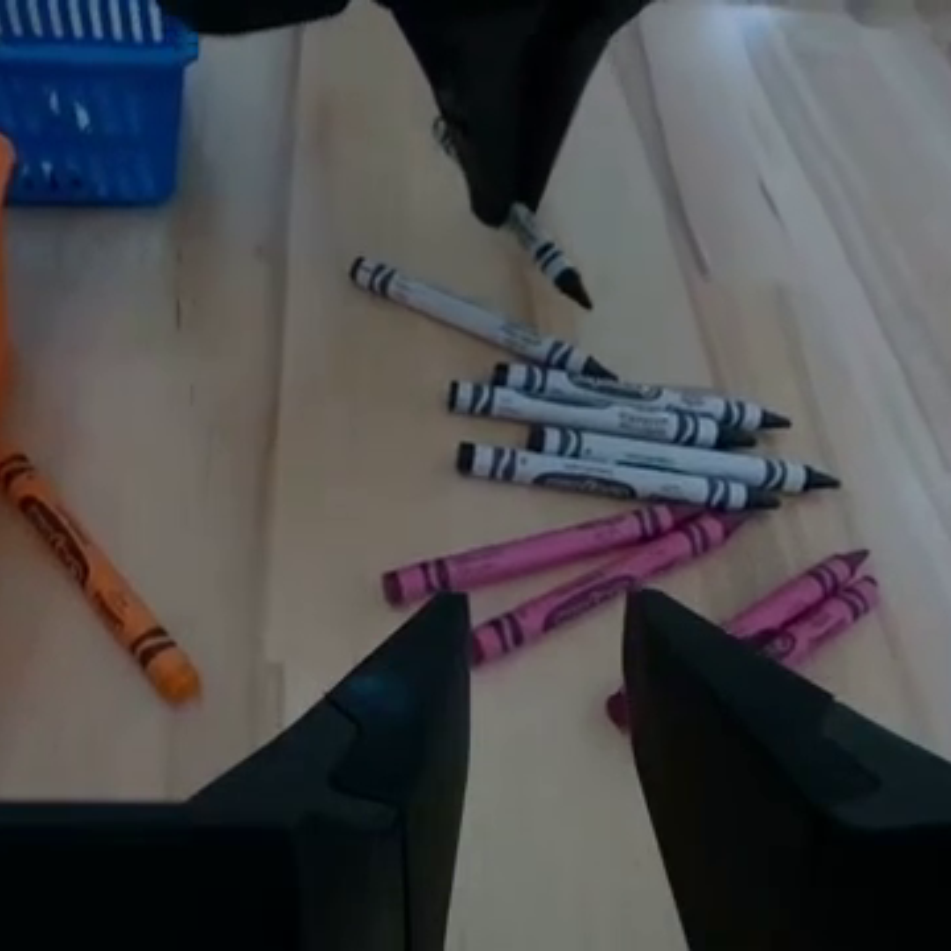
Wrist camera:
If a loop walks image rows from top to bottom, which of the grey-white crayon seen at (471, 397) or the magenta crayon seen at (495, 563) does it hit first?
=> The grey-white crayon
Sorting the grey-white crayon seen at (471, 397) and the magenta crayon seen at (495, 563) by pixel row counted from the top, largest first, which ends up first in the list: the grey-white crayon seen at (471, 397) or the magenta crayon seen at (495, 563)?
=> The magenta crayon
